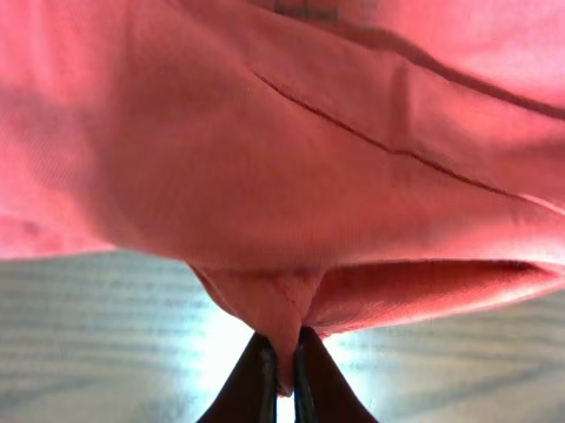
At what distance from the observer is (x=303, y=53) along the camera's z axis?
13.4cm

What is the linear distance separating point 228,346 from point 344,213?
7.6 centimetres

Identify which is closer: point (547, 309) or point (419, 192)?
point (419, 192)

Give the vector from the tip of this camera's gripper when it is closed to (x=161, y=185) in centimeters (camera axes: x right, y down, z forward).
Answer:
(-4.3, -4.3, 4.3)

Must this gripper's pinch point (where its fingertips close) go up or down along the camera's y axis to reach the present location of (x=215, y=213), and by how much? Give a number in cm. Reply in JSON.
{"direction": "up", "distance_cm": 3.3}

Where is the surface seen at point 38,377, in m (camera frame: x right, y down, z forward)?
(-0.103, 0.070, 0.161)

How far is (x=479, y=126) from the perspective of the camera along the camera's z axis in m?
0.15

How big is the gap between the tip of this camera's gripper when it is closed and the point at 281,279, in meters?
0.05

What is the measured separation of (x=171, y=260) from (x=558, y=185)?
0.526 ft

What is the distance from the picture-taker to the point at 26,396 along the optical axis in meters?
0.16

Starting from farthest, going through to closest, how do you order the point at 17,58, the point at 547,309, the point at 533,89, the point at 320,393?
the point at 547,309, the point at 533,89, the point at 17,58, the point at 320,393

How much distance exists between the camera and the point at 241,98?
0.446ft

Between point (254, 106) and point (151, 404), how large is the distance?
0.14 meters

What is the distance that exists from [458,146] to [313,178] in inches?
2.37

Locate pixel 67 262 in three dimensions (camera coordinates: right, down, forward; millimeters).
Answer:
(-84, 20, 149)

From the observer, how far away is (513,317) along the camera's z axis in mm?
177

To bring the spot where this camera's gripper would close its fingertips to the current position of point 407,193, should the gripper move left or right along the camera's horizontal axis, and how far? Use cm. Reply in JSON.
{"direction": "right", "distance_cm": 5.0}

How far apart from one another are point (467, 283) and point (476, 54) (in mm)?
91

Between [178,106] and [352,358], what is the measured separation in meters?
0.13

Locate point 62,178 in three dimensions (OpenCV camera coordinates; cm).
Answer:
(-7.7, -1.2, 13.4)

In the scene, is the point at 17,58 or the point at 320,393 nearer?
the point at 320,393

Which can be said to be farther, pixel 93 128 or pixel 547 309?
pixel 547 309

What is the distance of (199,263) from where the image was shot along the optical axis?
0.14 metres

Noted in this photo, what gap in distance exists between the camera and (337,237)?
0.15 m

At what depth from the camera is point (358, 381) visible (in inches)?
6.99

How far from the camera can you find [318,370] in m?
0.07

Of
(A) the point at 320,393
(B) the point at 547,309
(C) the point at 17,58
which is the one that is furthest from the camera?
(B) the point at 547,309
